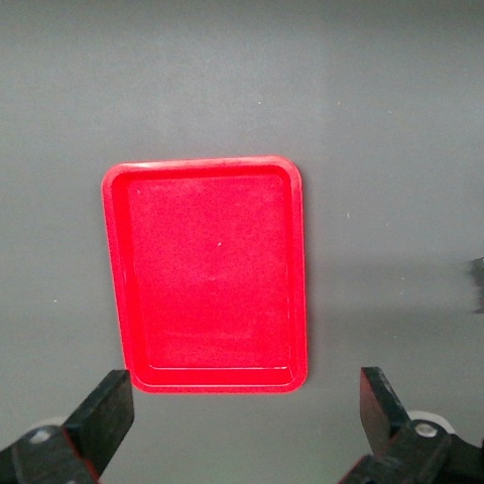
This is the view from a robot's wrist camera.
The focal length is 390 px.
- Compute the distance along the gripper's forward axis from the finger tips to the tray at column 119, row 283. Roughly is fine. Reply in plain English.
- Approx. 15 inches.
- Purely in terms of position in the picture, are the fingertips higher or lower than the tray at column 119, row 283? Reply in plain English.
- The fingertips are lower in the picture.
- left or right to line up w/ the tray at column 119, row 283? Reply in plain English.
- Should be left.
